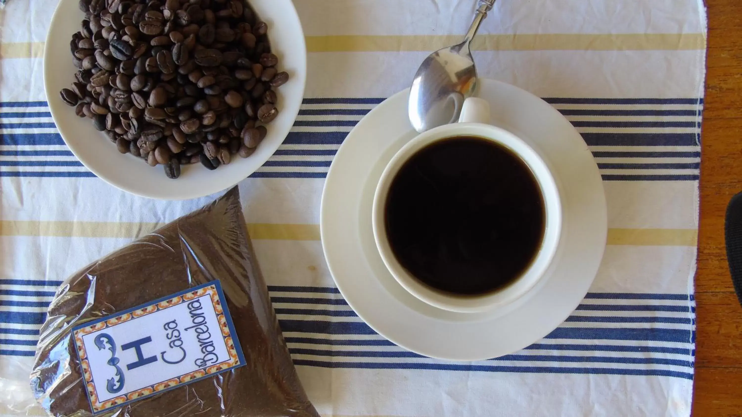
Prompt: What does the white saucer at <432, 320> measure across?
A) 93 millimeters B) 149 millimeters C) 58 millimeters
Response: B

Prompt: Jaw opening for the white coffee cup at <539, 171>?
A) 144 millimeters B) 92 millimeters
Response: B

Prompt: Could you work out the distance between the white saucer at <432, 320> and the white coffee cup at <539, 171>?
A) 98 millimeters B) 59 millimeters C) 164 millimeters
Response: A

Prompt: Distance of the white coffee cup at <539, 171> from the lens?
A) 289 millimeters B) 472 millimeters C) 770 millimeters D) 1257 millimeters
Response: A

